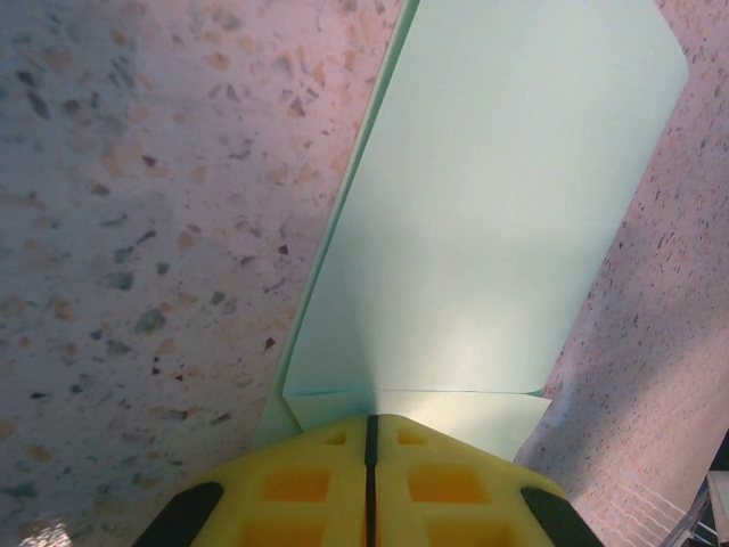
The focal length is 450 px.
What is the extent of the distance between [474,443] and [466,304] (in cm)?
4.9

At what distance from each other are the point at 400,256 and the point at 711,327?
10.65 inches

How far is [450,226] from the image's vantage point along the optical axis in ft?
0.288

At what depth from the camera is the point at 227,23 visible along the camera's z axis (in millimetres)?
52

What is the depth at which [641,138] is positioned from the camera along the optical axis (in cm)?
12.5

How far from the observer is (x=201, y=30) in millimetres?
51

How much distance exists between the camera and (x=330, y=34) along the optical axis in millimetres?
60

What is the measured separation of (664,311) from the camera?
19.4cm

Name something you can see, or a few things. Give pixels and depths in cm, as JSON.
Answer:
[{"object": "paper", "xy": [490, 205], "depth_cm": 9.3}]

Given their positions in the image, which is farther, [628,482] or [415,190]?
[628,482]

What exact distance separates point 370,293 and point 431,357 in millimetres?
27

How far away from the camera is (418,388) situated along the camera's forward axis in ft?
0.328

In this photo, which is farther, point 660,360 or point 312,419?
point 660,360

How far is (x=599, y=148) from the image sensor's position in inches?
4.43

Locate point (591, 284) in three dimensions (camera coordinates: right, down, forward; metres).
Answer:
(0.071, 0.004, 0.137)

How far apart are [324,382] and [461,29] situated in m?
0.066

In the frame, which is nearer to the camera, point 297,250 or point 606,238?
point 297,250

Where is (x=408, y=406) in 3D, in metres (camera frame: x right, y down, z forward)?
(0.010, 0.030, 0.100)
